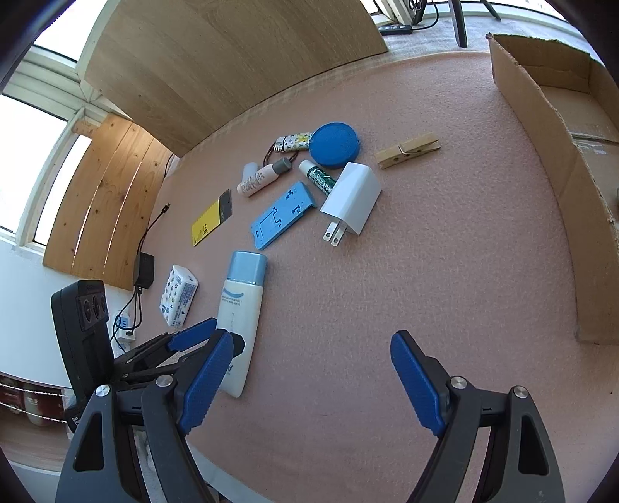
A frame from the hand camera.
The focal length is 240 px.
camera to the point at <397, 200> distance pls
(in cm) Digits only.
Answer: 18
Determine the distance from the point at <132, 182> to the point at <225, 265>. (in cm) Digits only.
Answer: 48
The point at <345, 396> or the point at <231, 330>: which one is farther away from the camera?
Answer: point at <231, 330>
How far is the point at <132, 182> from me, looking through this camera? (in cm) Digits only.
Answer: 48
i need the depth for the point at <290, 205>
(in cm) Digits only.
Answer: 23
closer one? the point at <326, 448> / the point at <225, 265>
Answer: point at <326, 448>
